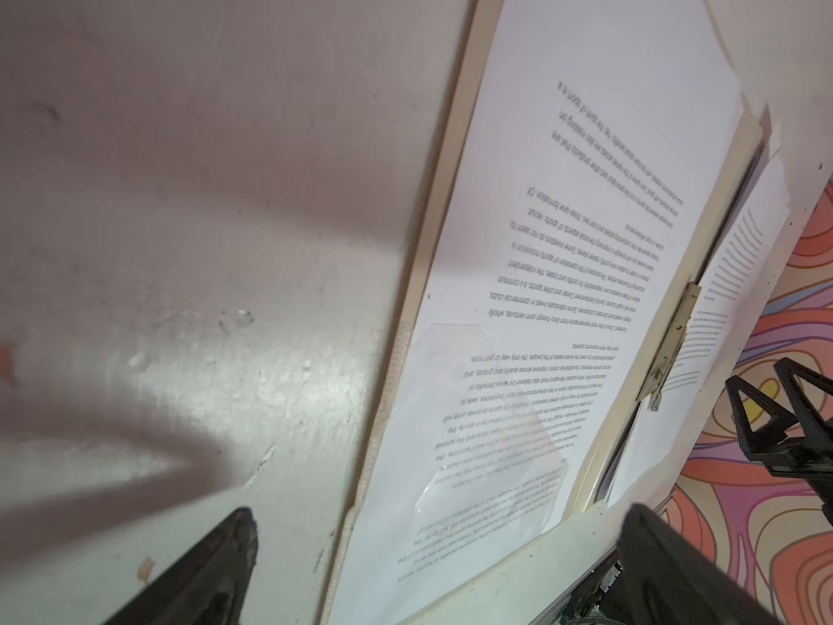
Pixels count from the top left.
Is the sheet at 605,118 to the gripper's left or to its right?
Right.

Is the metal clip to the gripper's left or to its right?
Right.

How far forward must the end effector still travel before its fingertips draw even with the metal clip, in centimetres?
Roughly 20.2 cm.

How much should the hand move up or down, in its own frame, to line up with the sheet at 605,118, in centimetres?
9.0 cm up.

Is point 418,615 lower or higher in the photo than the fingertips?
Lower.

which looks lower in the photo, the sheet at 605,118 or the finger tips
The finger tips.

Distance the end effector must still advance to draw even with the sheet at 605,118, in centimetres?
Roughly 10.3 cm.

